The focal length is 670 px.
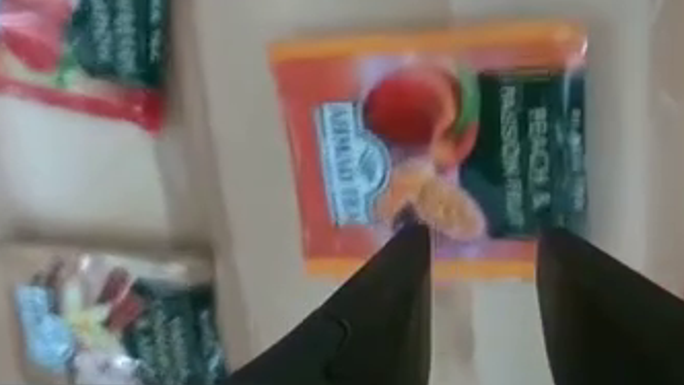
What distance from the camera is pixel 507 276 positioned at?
169 mm

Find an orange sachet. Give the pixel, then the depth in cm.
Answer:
(429, 147), 16.1 cm

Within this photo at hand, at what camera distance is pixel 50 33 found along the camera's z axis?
0.186 metres

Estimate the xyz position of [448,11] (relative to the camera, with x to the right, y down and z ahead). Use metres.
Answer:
(0.025, -0.042, 0.150)

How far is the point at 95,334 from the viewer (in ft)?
0.726

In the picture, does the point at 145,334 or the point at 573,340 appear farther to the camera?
the point at 145,334

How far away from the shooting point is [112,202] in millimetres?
204

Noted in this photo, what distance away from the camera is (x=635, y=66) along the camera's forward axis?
0.140m

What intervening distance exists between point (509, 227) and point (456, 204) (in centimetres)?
1.4

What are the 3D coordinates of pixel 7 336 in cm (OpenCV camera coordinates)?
(-11.0, 4.7, 24.1)

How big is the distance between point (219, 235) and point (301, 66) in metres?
0.058

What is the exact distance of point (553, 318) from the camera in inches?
3.73

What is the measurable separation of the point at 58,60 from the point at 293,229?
79 mm

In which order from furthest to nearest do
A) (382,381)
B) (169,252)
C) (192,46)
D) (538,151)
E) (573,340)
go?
(169,252), (192,46), (538,151), (573,340), (382,381)

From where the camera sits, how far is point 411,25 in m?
0.154

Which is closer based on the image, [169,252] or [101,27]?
[101,27]

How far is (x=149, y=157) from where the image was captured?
19.3 cm
